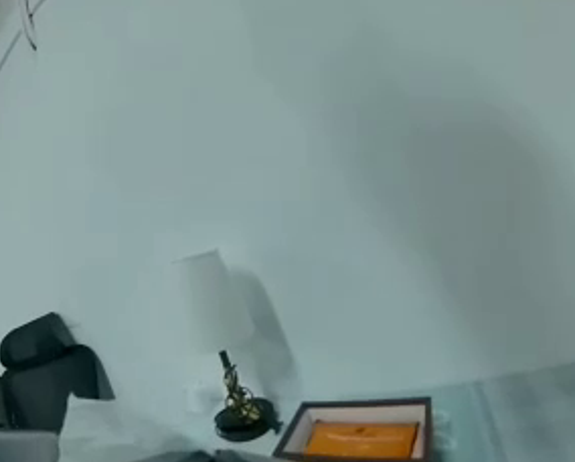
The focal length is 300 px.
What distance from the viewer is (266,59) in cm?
57.6

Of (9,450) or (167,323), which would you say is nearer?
(9,450)

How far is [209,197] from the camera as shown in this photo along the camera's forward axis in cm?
64.8

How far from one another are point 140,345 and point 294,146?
681 mm

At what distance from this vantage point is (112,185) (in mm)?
727

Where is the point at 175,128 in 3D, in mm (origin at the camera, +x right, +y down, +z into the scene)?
(-239, -235, 652)

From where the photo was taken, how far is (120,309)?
0.780 metres

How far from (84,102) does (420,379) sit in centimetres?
106.2

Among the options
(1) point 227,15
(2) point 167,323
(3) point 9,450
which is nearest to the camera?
(3) point 9,450

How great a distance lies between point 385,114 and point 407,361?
44.7 cm

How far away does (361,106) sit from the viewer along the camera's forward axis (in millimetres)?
540

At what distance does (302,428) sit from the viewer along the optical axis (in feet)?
1.324

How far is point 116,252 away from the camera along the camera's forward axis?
0.755 meters

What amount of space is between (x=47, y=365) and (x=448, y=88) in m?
1.384

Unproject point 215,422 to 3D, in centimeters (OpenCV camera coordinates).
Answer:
(-13.9, 40.0, 54.8)

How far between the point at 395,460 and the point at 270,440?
29.7 centimetres

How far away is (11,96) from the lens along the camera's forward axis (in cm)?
83.5

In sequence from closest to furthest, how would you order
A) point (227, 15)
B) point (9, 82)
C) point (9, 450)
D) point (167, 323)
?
point (9, 450), point (227, 15), point (167, 323), point (9, 82)

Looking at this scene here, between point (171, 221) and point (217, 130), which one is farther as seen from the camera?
point (171, 221)

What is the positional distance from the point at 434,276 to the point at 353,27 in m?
0.452

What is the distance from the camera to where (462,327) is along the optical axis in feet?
1.717

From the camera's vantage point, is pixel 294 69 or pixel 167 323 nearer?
pixel 294 69

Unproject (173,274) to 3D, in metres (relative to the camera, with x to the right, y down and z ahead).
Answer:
(-0.201, 0.074, 0.511)
